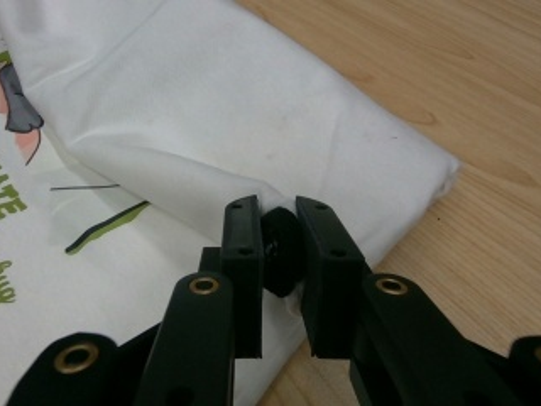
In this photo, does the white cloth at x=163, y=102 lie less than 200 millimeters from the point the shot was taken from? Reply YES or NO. YES
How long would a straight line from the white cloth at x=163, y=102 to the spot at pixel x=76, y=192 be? 56 millimeters
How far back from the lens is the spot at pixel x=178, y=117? 164 millimeters
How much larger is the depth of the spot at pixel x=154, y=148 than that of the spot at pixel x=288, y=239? 61 millimeters
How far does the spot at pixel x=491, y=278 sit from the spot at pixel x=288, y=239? 94 millimeters
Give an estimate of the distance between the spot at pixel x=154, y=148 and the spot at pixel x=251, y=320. 103 millimeters
